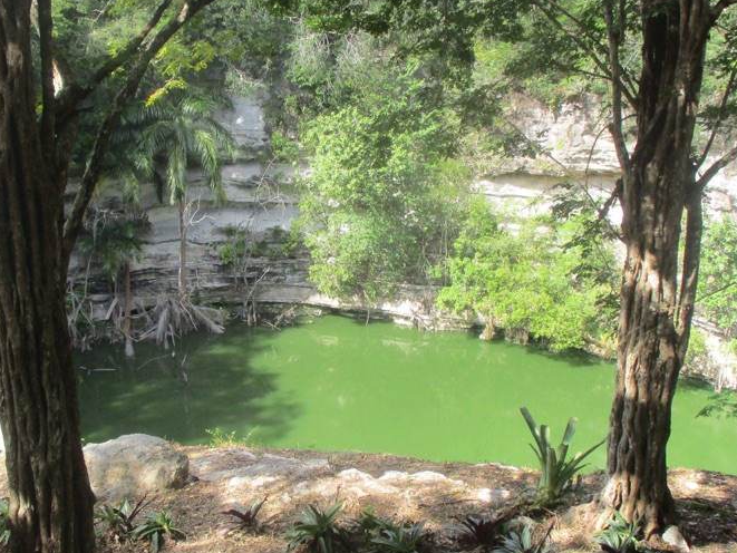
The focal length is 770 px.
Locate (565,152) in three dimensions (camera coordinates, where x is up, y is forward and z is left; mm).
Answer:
(2514, 15790, -3946)

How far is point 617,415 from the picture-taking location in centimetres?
405

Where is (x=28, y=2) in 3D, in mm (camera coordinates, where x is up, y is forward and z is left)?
(909, 2427, 1127)

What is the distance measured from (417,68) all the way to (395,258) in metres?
4.05

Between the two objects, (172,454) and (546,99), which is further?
(546,99)

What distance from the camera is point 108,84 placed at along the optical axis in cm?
301

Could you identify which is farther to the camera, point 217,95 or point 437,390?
point 217,95

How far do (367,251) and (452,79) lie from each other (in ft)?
33.8

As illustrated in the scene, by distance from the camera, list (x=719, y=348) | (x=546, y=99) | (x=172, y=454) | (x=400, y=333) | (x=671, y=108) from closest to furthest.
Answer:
(x=671, y=108) → (x=172, y=454) → (x=546, y=99) → (x=719, y=348) → (x=400, y=333)

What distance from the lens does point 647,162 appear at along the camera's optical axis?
158 inches

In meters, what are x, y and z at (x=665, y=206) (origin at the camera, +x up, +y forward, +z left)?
(0.35, 3.90, -1.45)

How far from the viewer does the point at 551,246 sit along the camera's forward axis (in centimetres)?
1506

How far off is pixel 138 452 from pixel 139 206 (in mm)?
10709

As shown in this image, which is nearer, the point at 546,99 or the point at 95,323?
the point at 546,99

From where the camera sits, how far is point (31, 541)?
2.52 meters

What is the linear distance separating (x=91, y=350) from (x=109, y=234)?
7.84 feet

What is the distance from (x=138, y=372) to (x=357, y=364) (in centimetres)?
430

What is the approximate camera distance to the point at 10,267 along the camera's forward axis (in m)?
2.42

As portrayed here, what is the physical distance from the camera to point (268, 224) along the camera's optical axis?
1794cm

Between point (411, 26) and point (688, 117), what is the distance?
1.88 meters

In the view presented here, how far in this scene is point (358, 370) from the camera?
49.7ft

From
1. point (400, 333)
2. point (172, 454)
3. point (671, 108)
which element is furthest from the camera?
point (400, 333)

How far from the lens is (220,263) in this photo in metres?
17.6
